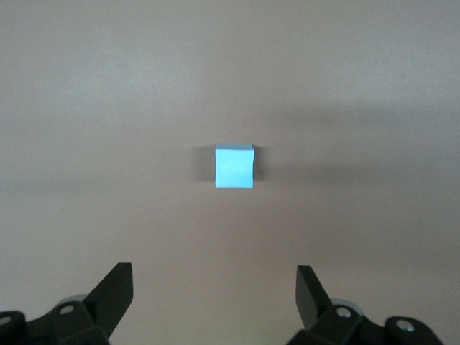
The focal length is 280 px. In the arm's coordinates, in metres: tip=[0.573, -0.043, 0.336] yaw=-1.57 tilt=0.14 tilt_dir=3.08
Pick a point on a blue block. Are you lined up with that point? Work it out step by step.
Blue block: pixel (233, 158)
Where the gripper would land: (226, 174)
Gap right in the picture ≈ 0.012 m
Gap up in the picture ≈ 0.026 m
Picture right, in the arm's axes = (cos(yaw), sin(yaw)) = (cos(-1.57), sin(-1.57)) = (0.001, -1.000)
Picture up, in the arm's axes = (-sin(yaw), cos(yaw)) = (1.000, 0.001)
Move = gap right × picture right + gap up × picture up = 0.012 × (0.001, -1.000) + 0.026 × (1.000, 0.001) = (0.026, -0.012) m
Goal = tip + move = (0.573, -0.043) + (0.026, -0.012) = (0.599, -0.055) m
Distance to move = √(0.026² + (-0.012)²) = 0.029 m
Lined up (within 0.02 m)? 0.029 ≥ 0.02, so no
